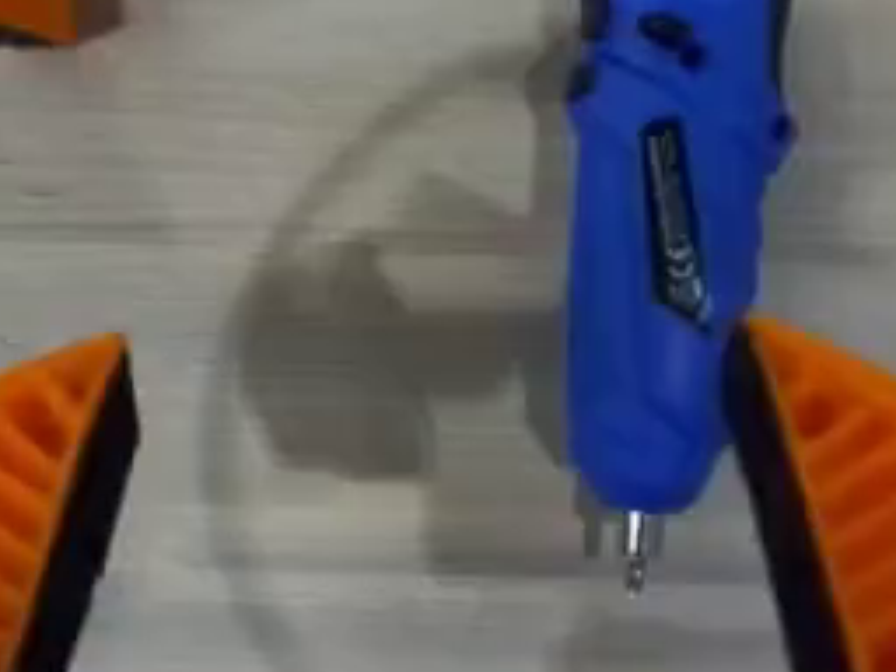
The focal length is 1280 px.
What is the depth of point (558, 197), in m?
0.345
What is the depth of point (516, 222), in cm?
34.6
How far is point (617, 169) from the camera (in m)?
0.305
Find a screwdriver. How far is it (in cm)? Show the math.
Pixel: (673, 106)
Opposite edges: (571, 126), (788, 131)
Size in the image = √((788 − 571)² + (131 − 126)²) = 217 px
Actual size ≈ 5.3 cm
Depth = focal length × actual size / size in the image = 1280 × 5.3 / 217 = 31.3 cm
